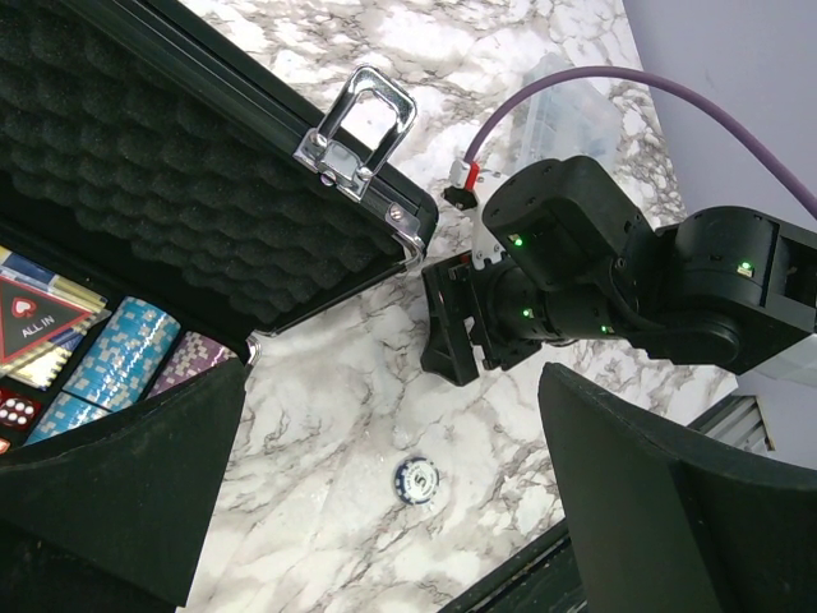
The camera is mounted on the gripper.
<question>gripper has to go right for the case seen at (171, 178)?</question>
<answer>no</answer>
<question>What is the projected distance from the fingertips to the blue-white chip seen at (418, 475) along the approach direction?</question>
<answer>The approach-axis offset between the TCP and the blue-white chip seen at (418, 475) is 9.6 cm.</answer>
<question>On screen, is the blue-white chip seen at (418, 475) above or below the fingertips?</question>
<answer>The blue-white chip seen at (418, 475) appears below the fingertips in the frame.</answer>
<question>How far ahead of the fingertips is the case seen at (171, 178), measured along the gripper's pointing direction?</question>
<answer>Looking down the gripper's axis, the fingertips are behind the case seen at (171, 178) by 11.9 cm.</answer>
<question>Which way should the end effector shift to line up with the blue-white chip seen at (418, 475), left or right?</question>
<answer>To reach the blue-white chip seen at (418, 475), the hand has to go right.</answer>
